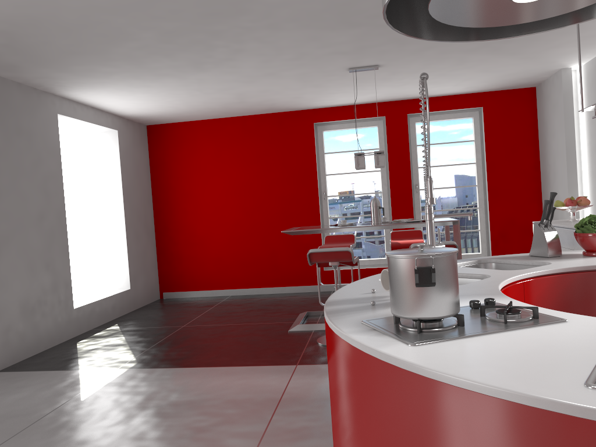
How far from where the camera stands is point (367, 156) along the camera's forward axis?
7.34m

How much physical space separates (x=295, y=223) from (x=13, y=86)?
3897mm

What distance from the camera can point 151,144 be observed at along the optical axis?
768 centimetres

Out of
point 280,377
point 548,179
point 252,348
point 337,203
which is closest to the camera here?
point 280,377

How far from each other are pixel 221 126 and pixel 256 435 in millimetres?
5437

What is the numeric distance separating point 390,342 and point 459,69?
16.6 feet

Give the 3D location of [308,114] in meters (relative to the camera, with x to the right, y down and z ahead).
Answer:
(0.15, -1.54, 7.32)

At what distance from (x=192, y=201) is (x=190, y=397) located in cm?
449

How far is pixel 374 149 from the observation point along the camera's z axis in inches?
288

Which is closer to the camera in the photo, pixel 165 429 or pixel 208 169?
pixel 165 429

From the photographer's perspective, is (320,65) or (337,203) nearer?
(320,65)

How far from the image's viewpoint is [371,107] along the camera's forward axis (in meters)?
7.18

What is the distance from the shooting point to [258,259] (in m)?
7.51

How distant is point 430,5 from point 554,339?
2.65 ft

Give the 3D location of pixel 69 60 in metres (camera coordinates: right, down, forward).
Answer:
(-1.94, -1.38, 4.38)

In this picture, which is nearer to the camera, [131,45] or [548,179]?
[131,45]

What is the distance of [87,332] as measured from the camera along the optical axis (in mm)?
5768

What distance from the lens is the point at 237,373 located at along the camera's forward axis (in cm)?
390

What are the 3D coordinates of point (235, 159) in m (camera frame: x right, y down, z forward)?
(-0.91, -0.93, 7.50)

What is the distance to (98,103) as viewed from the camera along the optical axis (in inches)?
239

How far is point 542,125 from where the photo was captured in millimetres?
6686

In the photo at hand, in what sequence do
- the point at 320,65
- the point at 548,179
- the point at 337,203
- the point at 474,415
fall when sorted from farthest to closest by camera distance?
the point at 337,203
the point at 548,179
the point at 320,65
the point at 474,415

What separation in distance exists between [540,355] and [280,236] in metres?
6.43
